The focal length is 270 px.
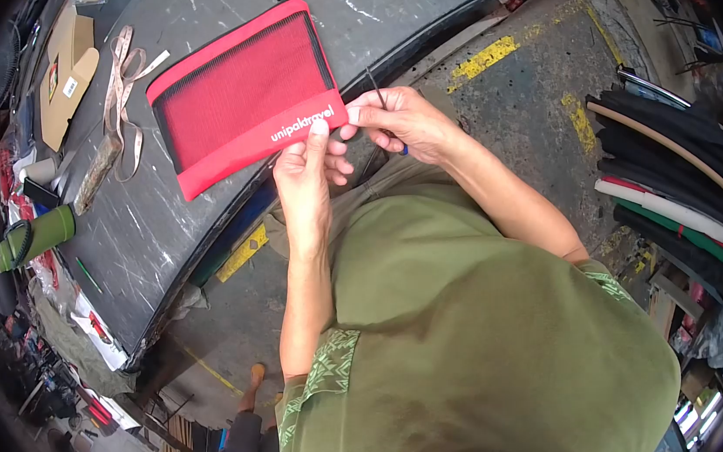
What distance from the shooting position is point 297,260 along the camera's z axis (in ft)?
1.00

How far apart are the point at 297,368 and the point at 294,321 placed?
0.272 feet

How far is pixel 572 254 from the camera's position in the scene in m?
0.27

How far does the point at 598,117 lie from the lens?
3.105ft

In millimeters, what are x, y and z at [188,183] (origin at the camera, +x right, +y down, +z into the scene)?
(-237, -59, 309)

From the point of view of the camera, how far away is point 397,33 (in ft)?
0.83

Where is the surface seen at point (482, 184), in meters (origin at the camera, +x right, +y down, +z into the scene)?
(0.144, -0.050, 0.296)

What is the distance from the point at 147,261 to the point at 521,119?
4.761 ft

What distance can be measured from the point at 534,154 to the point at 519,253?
116.0 centimetres

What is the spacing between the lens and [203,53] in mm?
232

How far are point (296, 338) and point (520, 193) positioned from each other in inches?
13.60

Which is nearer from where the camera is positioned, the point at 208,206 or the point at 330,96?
the point at 330,96

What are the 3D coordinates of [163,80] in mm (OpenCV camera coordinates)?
(-257, -189, 238)

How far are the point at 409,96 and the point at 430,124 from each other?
0.138 feet

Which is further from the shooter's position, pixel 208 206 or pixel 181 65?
pixel 208 206

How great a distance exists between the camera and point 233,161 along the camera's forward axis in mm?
289

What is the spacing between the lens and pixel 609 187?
43.28 inches

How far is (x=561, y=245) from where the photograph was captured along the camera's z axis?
275 mm

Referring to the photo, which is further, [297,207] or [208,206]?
[208,206]

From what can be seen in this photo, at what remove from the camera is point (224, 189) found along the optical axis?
0.33 metres

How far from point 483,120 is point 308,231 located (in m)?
1.10
